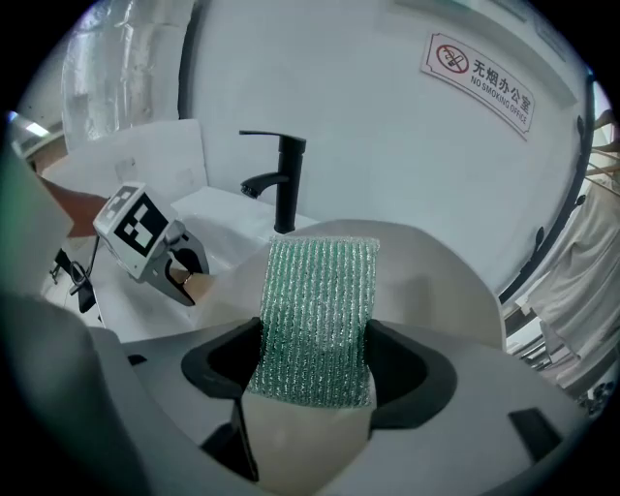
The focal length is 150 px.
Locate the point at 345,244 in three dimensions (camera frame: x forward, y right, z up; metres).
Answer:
(0.100, 0.023, 0.002)

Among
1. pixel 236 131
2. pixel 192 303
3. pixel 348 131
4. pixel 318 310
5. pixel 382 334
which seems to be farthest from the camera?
pixel 236 131

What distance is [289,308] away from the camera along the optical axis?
0.289ft

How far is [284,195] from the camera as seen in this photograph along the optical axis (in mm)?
243

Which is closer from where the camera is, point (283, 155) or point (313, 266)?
point (313, 266)

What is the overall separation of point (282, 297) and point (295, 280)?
0.57 inches

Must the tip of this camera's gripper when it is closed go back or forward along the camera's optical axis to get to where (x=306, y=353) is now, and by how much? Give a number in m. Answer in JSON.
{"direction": "back", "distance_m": 0.030}

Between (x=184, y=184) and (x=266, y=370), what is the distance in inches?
21.07

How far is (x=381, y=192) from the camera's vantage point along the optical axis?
27.7 cm

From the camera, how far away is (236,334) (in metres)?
0.064

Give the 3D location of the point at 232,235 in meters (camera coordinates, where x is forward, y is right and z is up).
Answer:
(0.304, -0.178, 0.027)

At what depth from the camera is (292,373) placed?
0.073 m

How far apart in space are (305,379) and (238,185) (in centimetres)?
45.5

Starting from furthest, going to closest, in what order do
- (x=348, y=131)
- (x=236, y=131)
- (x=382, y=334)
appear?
(x=236, y=131)
(x=348, y=131)
(x=382, y=334)

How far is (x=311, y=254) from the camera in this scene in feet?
0.323

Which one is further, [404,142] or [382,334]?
[404,142]

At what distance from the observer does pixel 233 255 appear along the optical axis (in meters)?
0.323

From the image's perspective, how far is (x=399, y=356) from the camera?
5.1cm

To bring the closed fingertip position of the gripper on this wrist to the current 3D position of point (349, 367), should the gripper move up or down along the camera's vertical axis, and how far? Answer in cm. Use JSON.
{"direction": "down", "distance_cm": 2.1}

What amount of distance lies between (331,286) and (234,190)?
435 millimetres

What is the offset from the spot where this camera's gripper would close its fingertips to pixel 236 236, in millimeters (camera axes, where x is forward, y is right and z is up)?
(196, -160, 77)

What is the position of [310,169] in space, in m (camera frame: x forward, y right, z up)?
(0.304, -0.004, 0.177)

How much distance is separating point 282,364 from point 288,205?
240mm

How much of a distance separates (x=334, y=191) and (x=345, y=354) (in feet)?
0.995

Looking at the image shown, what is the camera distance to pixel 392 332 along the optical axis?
2.41 inches

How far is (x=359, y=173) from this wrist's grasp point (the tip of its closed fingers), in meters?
0.286
